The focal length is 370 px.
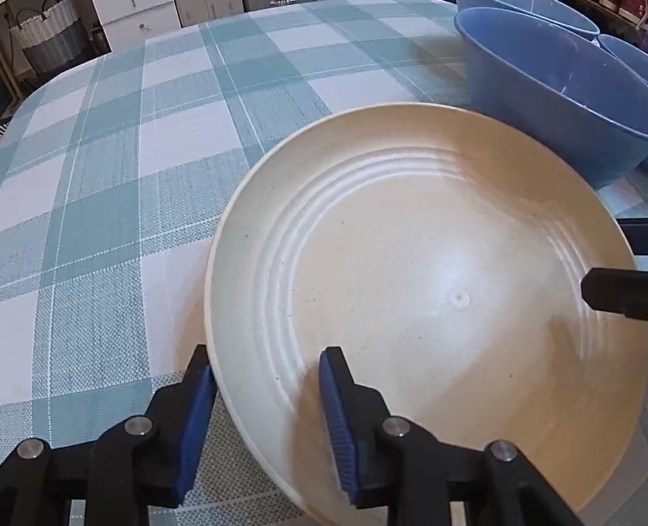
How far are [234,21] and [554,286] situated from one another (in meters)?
0.573

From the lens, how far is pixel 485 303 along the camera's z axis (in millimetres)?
188

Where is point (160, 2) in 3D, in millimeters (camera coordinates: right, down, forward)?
(-796, -1382, 1426)

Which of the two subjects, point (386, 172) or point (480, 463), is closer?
point (480, 463)

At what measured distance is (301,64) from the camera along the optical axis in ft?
1.231

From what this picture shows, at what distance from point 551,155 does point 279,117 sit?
0.226 m

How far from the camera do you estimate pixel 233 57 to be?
0.395 metres

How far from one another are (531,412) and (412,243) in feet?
0.365

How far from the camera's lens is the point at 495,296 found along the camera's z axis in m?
0.190

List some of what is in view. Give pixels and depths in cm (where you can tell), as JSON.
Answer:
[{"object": "cream plate", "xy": [429, 306], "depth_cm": 18.3}, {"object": "blue bowls", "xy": [560, 91]}]

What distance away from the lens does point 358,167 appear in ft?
0.682

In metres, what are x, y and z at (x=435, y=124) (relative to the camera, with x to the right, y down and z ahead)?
(0.075, -0.089, 0.220)

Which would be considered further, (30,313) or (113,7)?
(113,7)

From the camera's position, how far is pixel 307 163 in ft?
0.635

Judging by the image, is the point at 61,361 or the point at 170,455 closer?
the point at 170,455

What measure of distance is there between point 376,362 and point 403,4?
64.7cm

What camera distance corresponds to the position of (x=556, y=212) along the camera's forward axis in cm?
20.4

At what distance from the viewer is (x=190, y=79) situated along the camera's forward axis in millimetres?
365
